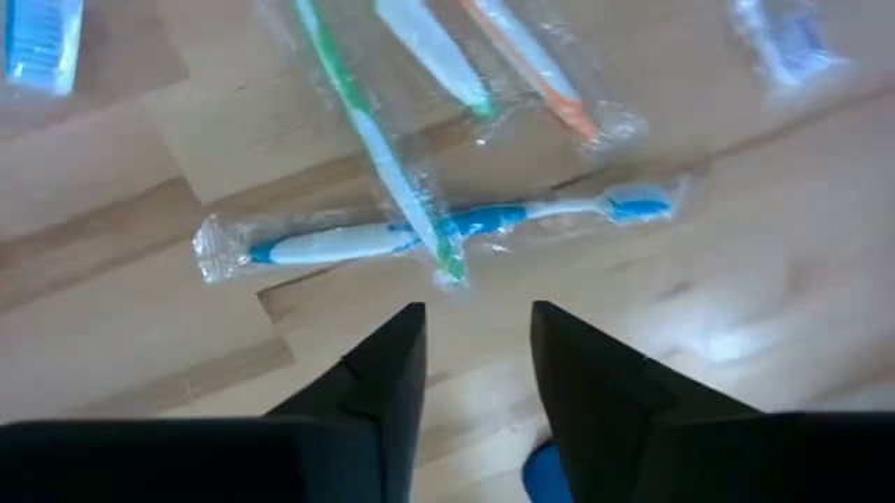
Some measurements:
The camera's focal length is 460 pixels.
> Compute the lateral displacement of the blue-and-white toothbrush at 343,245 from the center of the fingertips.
5 centimetres left
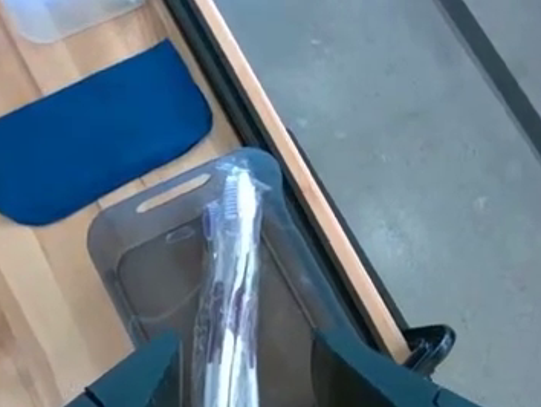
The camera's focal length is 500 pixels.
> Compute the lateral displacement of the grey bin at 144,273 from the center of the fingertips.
6 centimetres left
